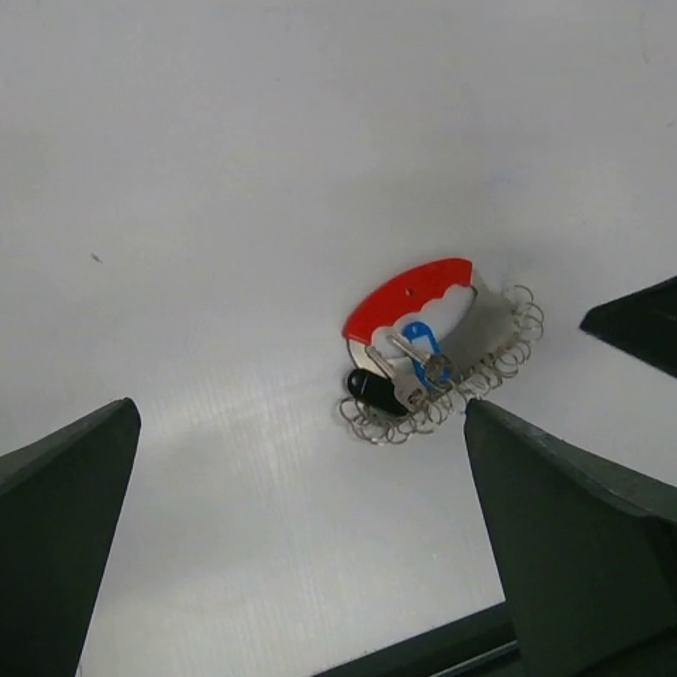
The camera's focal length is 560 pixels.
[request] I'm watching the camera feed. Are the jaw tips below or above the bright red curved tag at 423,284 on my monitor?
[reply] below
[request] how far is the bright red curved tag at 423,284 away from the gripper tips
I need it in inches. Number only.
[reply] 10.4
